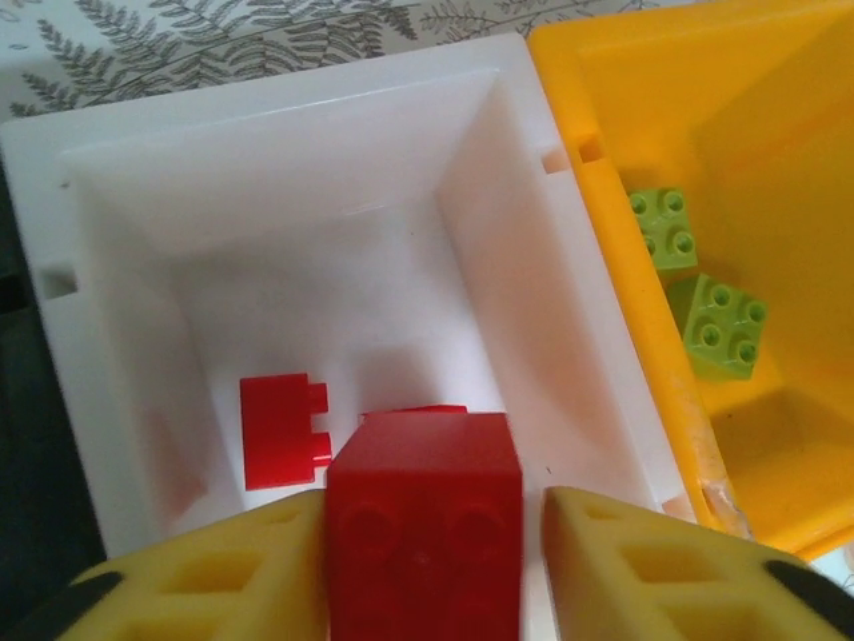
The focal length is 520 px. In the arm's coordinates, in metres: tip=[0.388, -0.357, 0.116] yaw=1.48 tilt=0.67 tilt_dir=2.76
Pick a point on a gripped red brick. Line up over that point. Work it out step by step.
Gripped red brick: pixel (424, 528)
Spot straight below the gripper: (441, 511)
Gap right in the picture ~ -0.006 m
Gap up in the picture ~ 0.001 m
Picture right, in the arm's axes = (cos(yaw), sin(yaw)) = (cos(1.48), sin(1.48)) = (0.091, 0.996)
Picture up, in the arm's axes = (-sin(yaw), cos(yaw)) = (-0.996, 0.091)
Move = gap right * picture right + gap up * picture up = -0.006 * (0.091, 0.996) + 0.001 * (-0.996, 0.091) = (-0.002, -0.006) m
Target = tip + move = (0.388, -0.357) + (-0.002, -0.006) = (0.386, -0.363) m
Length of the move = sqrt((-0.002)**2 + (-0.006)**2) = 0.006 m
Lined up to begin with (within 0.02 m)? 0.006 < 0.02, so yes
